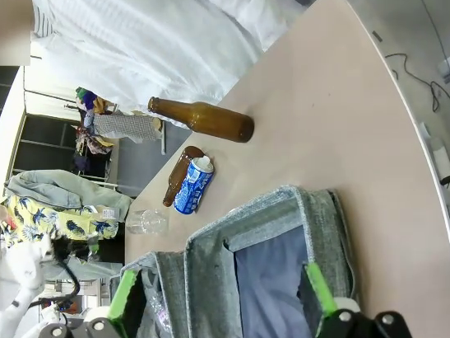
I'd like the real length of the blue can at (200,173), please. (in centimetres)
~13.8cm
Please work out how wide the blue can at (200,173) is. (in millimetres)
~50mm
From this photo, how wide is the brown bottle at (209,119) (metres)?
~0.050m
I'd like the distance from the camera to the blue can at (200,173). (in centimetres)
~61.8cm
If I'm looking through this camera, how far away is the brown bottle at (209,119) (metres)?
~0.493m
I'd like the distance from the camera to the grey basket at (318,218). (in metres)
~0.301m
